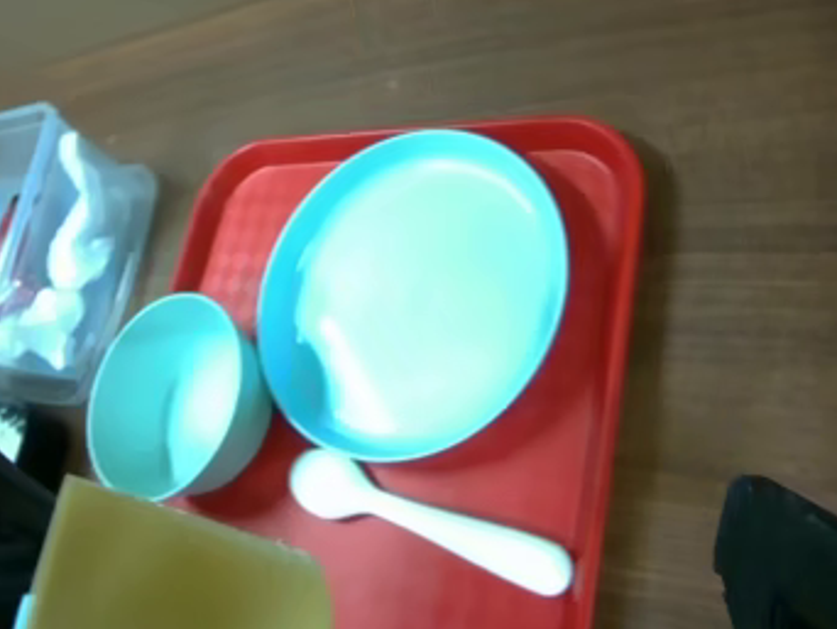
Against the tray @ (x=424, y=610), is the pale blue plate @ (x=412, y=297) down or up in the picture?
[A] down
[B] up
[B]
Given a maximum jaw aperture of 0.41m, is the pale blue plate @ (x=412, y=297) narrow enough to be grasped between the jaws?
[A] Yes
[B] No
[A]
